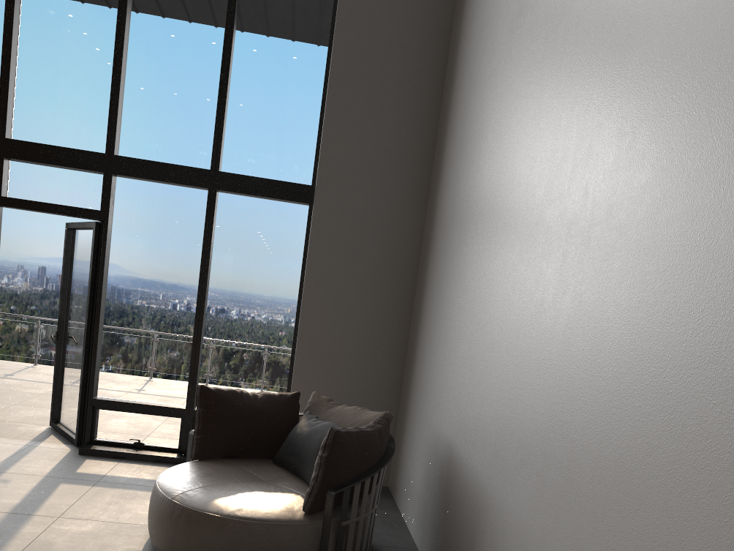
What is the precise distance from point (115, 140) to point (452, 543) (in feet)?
13.9

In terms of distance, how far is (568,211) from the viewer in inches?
100

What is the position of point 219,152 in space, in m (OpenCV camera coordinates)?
(-1.24, -1.01, 5.61)

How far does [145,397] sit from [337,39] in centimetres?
343

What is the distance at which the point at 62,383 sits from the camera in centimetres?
603

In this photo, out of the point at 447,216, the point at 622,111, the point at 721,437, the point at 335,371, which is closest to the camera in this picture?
the point at 721,437

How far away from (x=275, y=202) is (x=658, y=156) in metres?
4.14

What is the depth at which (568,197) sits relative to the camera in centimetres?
257

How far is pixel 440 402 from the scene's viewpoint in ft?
13.4

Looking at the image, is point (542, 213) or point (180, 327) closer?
point (542, 213)

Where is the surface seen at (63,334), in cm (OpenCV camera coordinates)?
(-291, 56, 611)

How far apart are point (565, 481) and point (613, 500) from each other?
33cm

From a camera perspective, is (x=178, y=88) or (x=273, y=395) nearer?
(x=273, y=395)

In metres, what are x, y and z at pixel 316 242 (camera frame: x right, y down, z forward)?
(-0.42, -0.27, 5.50)

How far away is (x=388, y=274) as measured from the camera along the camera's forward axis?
556 cm

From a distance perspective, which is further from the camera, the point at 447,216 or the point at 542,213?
the point at 447,216

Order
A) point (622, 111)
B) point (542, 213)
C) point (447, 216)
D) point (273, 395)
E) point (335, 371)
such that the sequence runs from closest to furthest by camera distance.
point (622, 111) → point (542, 213) → point (273, 395) → point (447, 216) → point (335, 371)

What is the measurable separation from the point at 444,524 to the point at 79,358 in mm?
3809

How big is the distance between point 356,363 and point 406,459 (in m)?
1.00

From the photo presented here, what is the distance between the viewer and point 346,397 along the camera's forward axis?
18.0 ft

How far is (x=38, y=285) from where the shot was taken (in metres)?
22.0

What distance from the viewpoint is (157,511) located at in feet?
11.3

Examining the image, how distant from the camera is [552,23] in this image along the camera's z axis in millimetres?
3132
